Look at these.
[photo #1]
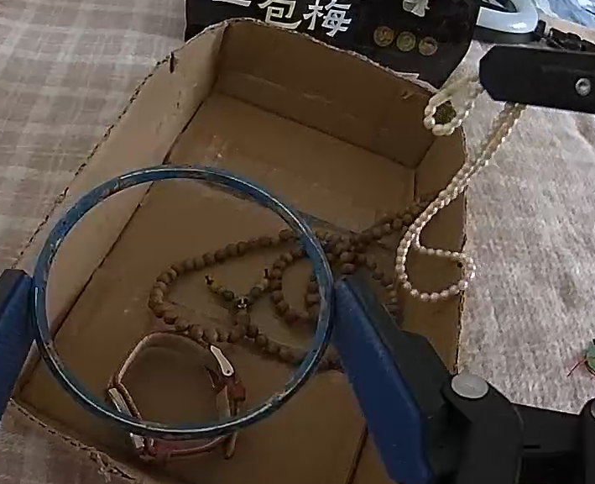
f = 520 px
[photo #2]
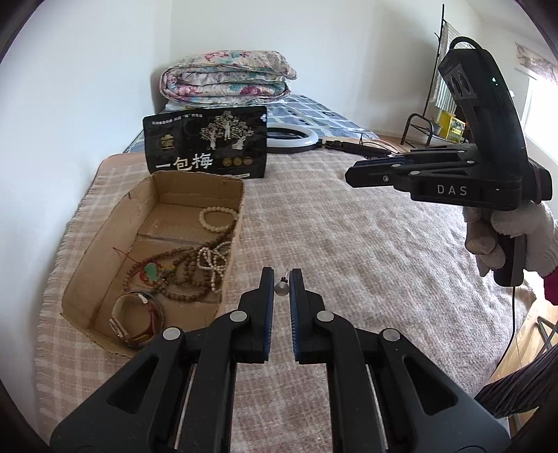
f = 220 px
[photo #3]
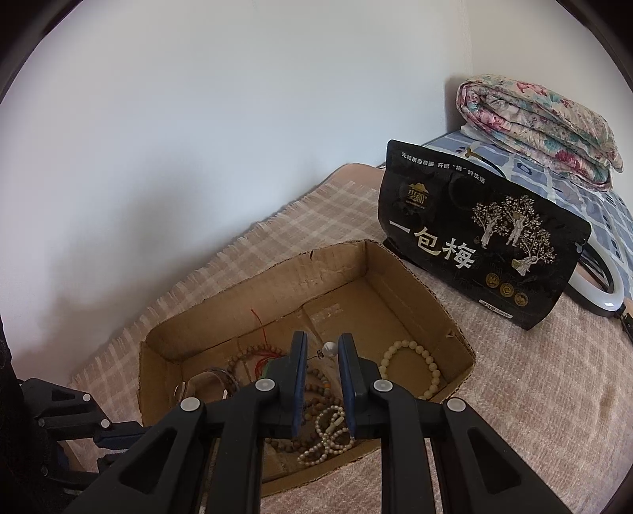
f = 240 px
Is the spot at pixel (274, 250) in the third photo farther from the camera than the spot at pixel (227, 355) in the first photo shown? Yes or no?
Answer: yes
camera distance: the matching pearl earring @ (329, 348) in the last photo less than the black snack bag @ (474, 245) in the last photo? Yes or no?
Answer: yes
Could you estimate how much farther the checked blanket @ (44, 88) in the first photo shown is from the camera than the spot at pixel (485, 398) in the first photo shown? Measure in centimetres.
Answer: 23.6 cm
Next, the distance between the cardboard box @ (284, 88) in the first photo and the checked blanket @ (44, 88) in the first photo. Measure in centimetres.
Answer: 16.7 cm
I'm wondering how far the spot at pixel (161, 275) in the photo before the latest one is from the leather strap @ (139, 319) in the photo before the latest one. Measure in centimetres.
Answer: 6.4 cm
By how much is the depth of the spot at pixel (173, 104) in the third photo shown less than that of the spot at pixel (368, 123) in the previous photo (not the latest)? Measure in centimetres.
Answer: 163.6 cm
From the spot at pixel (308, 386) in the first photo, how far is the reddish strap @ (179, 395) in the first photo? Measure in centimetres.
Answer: 6.1 cm
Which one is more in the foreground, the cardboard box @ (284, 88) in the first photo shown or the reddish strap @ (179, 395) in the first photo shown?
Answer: the reddish strap
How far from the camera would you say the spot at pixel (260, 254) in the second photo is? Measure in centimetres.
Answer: 28.7 cm
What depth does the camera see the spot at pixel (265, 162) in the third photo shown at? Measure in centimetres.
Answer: 36.3 cm
